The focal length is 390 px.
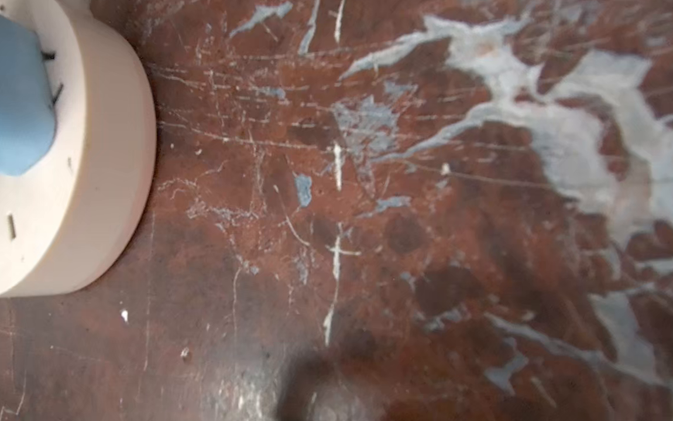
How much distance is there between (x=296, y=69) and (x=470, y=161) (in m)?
0.055

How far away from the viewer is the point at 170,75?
0.433ft

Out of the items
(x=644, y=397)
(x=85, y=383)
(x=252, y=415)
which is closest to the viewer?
(x=644, y=397)

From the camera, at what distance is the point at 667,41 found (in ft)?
0.300

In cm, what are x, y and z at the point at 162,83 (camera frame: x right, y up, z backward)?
(-6.2, 4.2, -13.3)

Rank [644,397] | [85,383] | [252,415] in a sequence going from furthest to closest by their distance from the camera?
[85,383], [252,415], [644,397]

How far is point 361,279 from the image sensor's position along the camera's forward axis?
0.105 m

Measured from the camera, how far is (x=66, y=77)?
0.353 feet

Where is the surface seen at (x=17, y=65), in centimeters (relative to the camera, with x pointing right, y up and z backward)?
(-9.0, 3.8, -10.1)

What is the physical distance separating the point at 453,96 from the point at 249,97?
5.9cm

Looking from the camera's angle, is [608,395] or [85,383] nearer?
[608,395]

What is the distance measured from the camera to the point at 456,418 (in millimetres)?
96

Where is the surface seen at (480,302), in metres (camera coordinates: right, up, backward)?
(0.033, -0.020, -0.097)

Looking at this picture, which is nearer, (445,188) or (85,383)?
(445,188)

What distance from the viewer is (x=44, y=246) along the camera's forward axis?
0.104 m

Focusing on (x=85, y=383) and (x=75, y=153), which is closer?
(x=75, y=153)

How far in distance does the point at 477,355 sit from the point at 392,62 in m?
0.071

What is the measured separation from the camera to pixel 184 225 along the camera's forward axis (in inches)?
4.91

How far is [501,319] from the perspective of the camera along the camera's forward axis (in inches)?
3.75

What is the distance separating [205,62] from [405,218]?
81 mm

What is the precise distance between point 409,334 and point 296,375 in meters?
0.033

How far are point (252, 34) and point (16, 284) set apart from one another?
10.2 cm

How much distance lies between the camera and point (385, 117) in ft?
0.353
